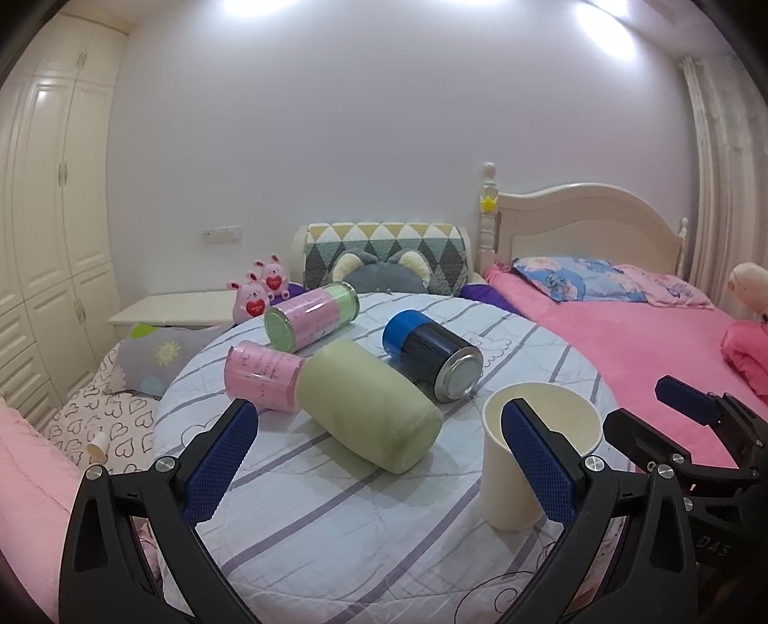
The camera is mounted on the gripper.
If I drag the pink-green can at (312, 322) straight toward the blue can at (432, 360), which way does it move in the image, left or right?
[A] left
[B] right
Answer:
[B]
A helper must lay a rope straight from the camera to one object. Which requires the longest rope, the green cup or the pink-green can at (312, 322)?
[A] the pink-green can
[B] the green cup
Answer:
[A]
To stretch a string straight from the camera to one object, which needs the shorter string, the pink-green can at (312, 322) or the pink can at (262, 375)?
[A] the pink-green can
[B] the pink can
Answer:
[B]
To increase the gap between the pink can at (262, 375) and the blue can at (432, 360) by moving only the pink can at (262, 375), do I sweep it right or left in the image?
[A] right
[B] left
Answer:
[B]
